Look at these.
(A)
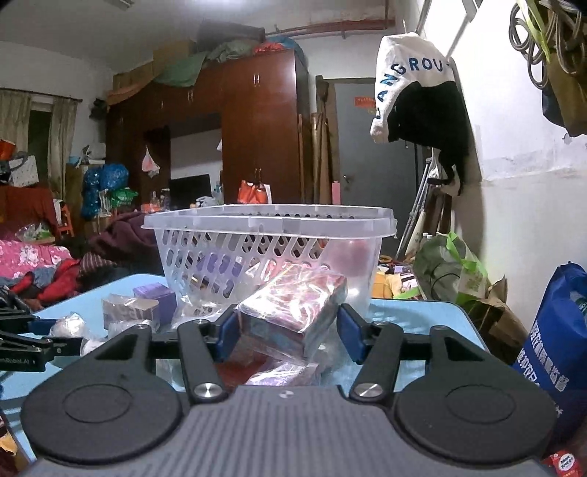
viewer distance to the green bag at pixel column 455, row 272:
0.82 m
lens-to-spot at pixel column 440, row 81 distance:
1.02 m
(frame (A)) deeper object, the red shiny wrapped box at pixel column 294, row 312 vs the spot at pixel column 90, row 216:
the spot at pixel column 90, row 216
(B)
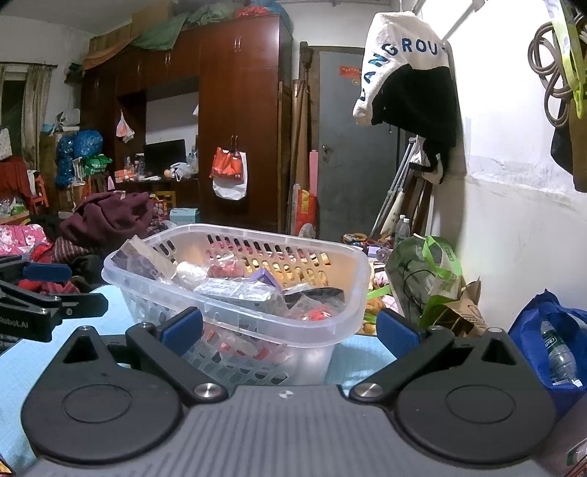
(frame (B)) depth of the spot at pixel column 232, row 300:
0.21 m
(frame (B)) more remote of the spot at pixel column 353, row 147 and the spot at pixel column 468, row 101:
the spot at pixel column 353, row 147
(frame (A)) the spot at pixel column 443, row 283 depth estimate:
0.87 m
